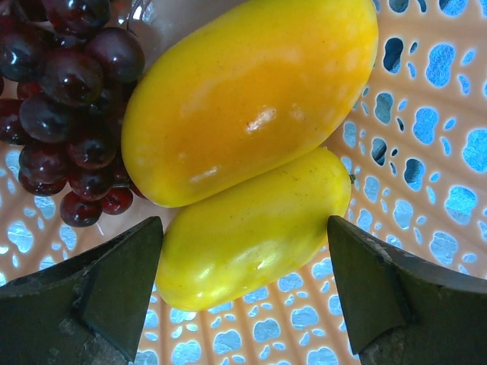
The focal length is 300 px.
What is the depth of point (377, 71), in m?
0.127
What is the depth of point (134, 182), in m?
0.126
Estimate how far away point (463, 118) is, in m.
0.097
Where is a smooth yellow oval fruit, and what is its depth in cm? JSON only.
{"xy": [254, 89], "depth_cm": 10.8}
